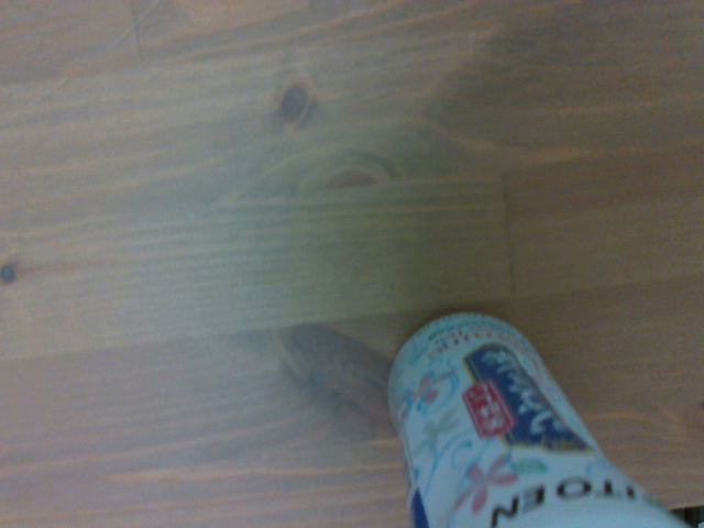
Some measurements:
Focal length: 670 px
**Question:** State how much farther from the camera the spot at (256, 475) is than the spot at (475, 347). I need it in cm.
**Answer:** about 4.5 cm

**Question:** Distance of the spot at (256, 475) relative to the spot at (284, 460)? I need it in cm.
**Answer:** about 1.2 cm

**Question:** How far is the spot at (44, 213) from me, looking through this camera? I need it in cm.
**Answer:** about 23.8 cm

